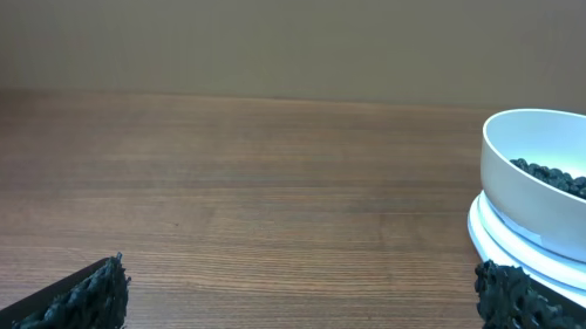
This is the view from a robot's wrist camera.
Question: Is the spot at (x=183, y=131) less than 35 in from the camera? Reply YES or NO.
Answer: YES

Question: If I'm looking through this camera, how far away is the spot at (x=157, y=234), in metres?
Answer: 0.347 m

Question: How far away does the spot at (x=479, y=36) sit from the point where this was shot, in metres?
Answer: 0.553 m

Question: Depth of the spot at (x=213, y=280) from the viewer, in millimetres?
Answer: 306 mm

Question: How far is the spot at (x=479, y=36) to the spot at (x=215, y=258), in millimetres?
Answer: 498 mm

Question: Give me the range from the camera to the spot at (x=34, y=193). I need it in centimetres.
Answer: 39.2 cm

